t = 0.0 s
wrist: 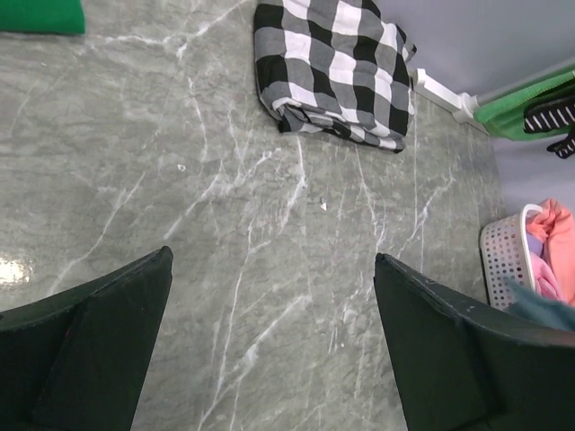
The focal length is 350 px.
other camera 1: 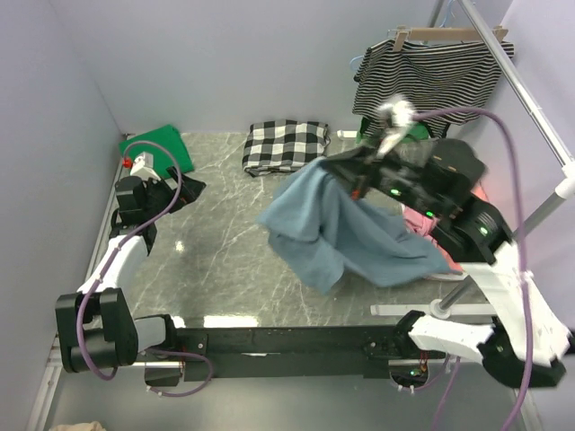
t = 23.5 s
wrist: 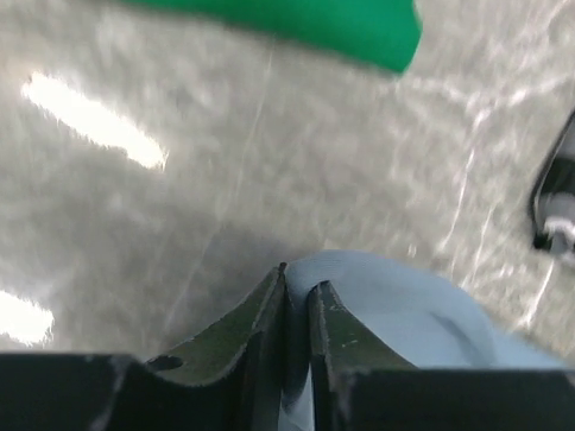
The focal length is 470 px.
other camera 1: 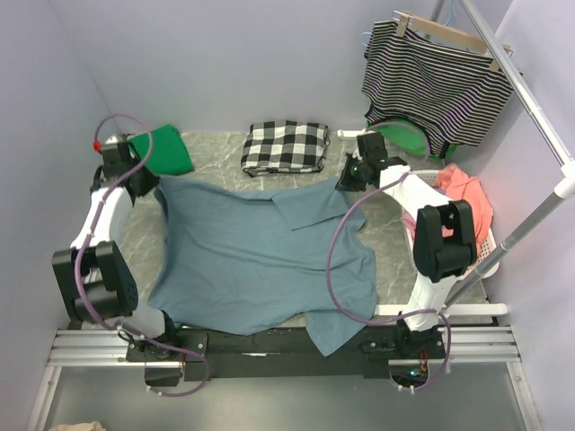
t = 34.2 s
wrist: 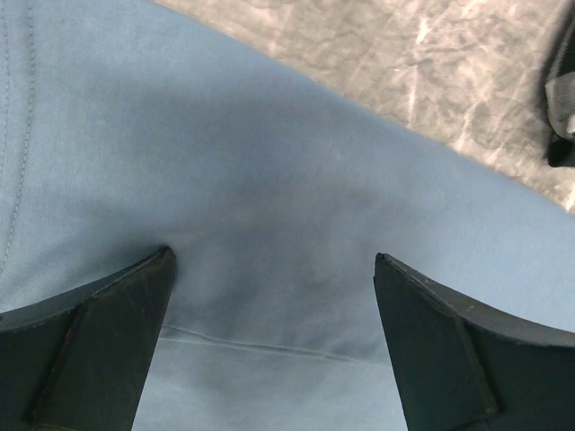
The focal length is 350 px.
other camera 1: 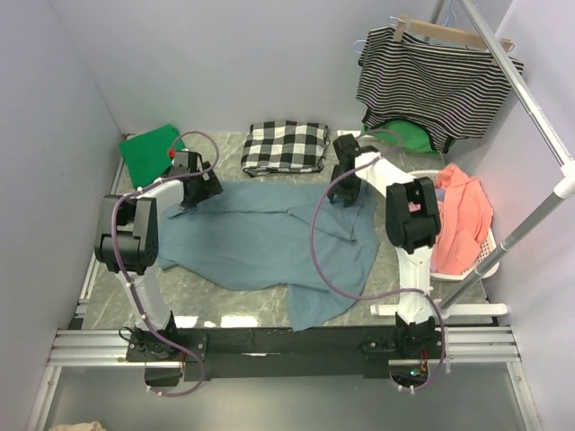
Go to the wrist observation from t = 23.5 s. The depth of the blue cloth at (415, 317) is 11.5 inches.
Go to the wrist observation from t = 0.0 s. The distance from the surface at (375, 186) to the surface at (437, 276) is 7.3 inches.
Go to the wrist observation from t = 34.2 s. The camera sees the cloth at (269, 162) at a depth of 6.1 inches.
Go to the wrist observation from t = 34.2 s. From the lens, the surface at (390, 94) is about 6.3 inches away.
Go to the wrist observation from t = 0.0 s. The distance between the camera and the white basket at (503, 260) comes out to 24.5 inches.
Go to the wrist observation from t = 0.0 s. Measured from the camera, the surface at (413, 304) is 4.1 inches away.
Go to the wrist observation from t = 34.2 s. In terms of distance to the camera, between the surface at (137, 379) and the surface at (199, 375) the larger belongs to the surface at (199, 375).
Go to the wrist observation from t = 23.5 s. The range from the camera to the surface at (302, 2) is 10.1 inches.
